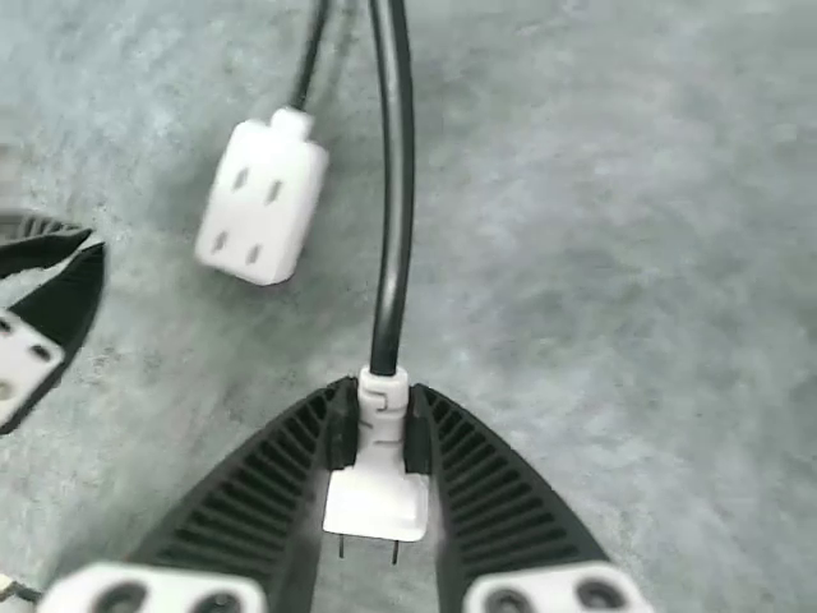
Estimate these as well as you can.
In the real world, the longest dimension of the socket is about 0.059 m.
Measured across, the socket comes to 0.033 m.
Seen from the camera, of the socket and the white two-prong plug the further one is the socket.
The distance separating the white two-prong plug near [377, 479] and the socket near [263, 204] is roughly 0.105 m.
